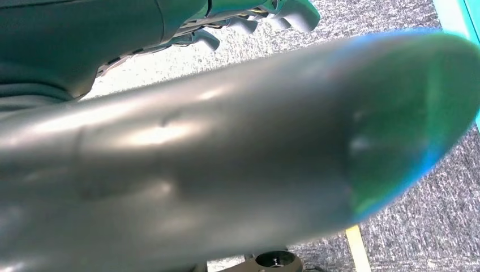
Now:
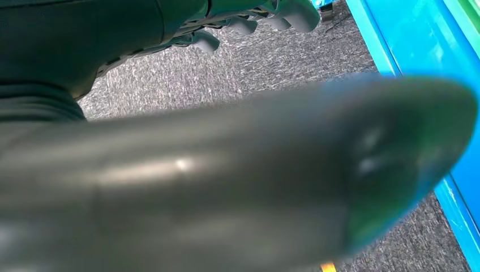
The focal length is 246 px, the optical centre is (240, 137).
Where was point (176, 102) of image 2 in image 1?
[204, 62]
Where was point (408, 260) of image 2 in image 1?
[443, 236]
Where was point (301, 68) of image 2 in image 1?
[343, 24]
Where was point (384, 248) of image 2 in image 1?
[417, 222]
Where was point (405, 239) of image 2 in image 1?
[442, 216]
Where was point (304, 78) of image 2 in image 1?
[345, 36]
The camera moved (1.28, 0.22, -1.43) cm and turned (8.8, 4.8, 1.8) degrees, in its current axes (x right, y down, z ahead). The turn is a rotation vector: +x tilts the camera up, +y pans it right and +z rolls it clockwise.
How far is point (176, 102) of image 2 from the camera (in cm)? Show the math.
Match in image 1: (204, 62)
Lens distortion: small
Corrected for the turn = (204, 62) rotated by (-8.8, -4.8, -1.8) degrees = (182, 102)
Parallax in x = 182 − 176 = 6 px, too small to triangulate
Estimated depth ≈ 40.7 cm
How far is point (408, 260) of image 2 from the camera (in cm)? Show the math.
Match in image 1: (443, 236)
Lens distortion: small
Corrected for the turn = (443, 236) rotated by (-8.8, -4.8, -1.8) degrees = (427, 268)
Parallax in x = 427 − 408 = 19 px
Pixels from centre = 427 − 240 = 187 px
Depth = (focal length × move right − pixels from centre × move ahead) ÷ parallax = (246 × 1.28 − 187 × (-1.43)) ÷ 19 = (314.88 − (-267.41)) ÷ 19 = 582.29 ÷ 19 = 30.6 cm
